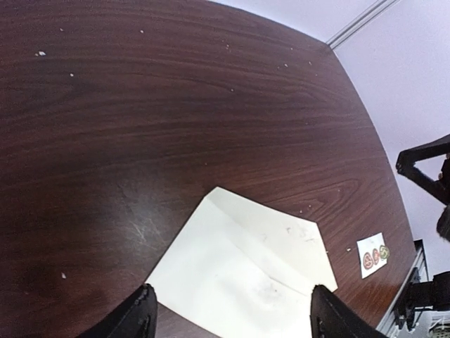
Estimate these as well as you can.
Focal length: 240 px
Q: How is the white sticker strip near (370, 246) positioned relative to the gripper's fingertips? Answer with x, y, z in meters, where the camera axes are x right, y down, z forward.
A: (0.258, 0.078, 0.282)
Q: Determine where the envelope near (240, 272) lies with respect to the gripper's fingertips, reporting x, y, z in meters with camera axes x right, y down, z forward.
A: (0.008, 0.046, 0.136)
